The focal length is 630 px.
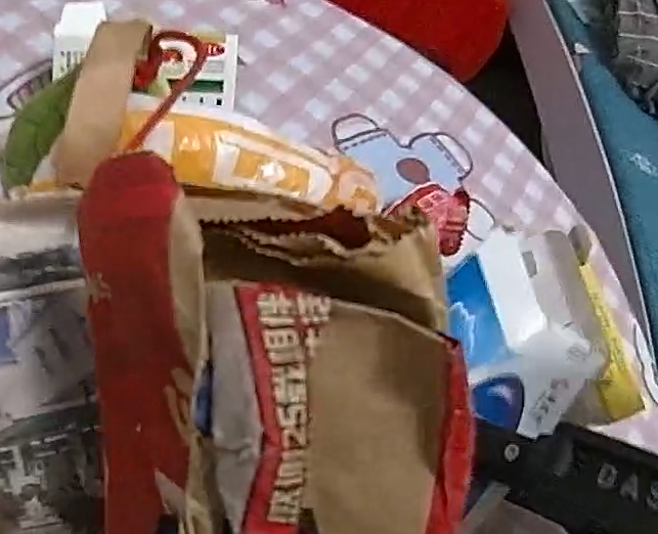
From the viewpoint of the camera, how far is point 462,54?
4.997 ft

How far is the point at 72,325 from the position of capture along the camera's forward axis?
162 mm

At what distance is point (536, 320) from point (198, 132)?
0.153 m

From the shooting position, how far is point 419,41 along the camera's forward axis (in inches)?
58.78

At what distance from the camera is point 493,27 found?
1441 mm

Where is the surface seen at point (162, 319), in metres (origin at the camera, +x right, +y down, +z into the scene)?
(-0.028, 0.009, 0.102)

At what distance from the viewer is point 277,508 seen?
0.101 metres

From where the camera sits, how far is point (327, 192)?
220mm

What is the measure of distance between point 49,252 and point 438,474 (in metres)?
0.116

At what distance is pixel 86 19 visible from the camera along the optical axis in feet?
0.763

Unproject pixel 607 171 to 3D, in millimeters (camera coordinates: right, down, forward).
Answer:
(510, -189, 1070)

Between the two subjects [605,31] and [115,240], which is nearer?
[115,240]

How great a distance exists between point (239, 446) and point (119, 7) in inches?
11.05

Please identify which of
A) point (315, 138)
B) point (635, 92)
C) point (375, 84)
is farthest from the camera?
point (635, 92)

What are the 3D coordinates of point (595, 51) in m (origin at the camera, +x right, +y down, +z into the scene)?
(0.588, -0.485, 1.242)

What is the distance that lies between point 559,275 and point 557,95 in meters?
1.117

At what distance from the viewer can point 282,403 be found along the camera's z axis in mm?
104

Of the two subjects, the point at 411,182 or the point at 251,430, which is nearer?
the point at 251,430

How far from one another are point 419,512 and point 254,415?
3.9 centimetres

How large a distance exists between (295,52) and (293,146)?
0.144 m

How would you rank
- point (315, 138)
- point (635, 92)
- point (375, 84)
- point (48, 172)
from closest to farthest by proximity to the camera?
point (48, 172), point (315, 138), point (375, 84), point (635, 92)

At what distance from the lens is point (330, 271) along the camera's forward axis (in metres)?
0.119

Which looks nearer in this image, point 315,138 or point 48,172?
point 48,172
